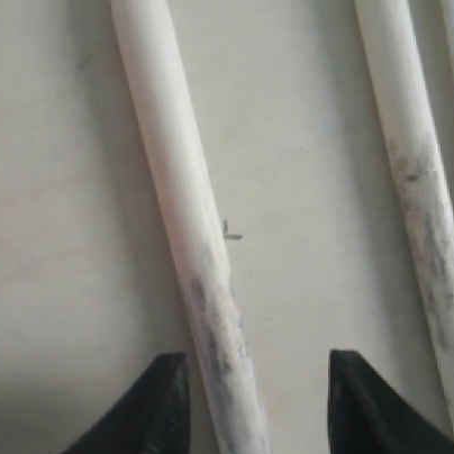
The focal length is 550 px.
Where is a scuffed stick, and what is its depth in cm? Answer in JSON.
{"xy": [144, 23], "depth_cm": 14.1}
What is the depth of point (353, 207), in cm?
15.8
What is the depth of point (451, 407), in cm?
16.7
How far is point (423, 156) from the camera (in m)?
0.158
